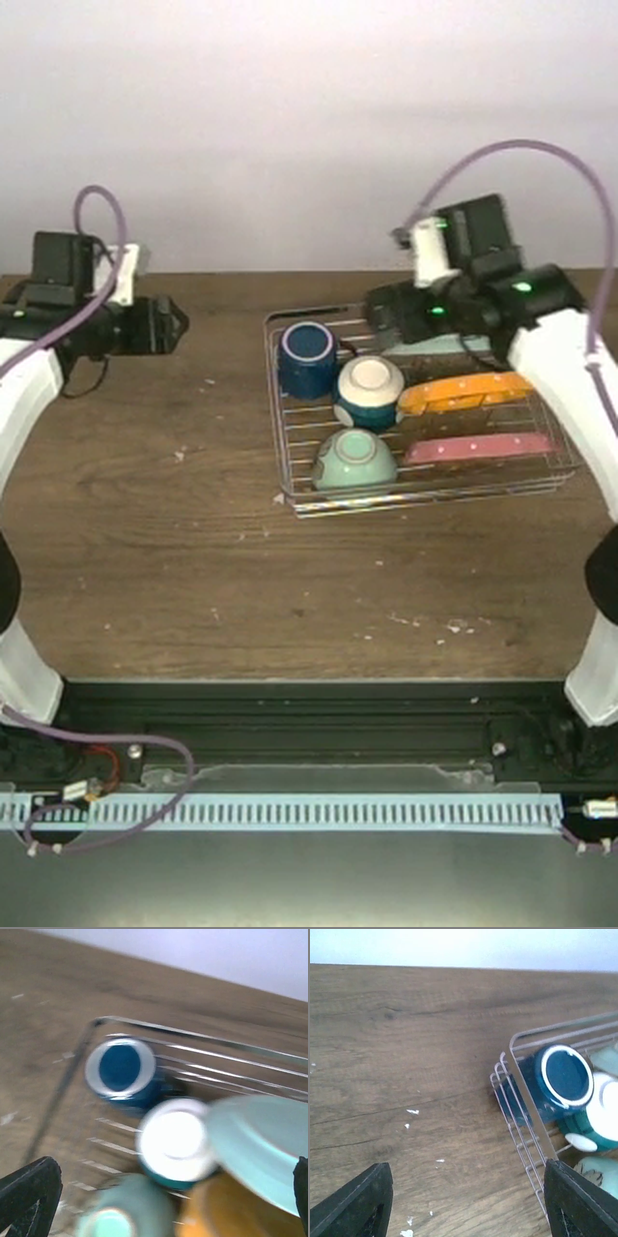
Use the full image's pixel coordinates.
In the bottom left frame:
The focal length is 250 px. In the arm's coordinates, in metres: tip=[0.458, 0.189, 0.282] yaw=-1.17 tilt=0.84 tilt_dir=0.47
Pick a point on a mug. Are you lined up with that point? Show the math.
Mug: at (120, 1069)
Going straight down, the gripper lands at: (191, 1183)
Gap right in the picture: about -0.077 m
Gap up in the picture: about 0.119 m
Picture right, in the arm's axes = (cos(yaw), sin(yaw)) = (cos(-1.17), sin(-1.17)) = (0.390, -0.921)
Picture up, in the arm's axes = (-sin(yaw), cos(yaw)) = (0.921, 0.390)
Move = gap right * picture right + gap up * picture up = -0.077 * (0.390, -0.921) + 0.119 * (0.921, 0.390) = (0.080, 0.117) m
Goal = tip + move = (0.458, 0.189) + (0.080, 0.117) = (0.538, 0.306) m
Distance to move = sqrt(0.080^2 + 0.117^2) = 0.142 m
Lined up (within 0.02 m)? 0.142 >= 0.02, so no
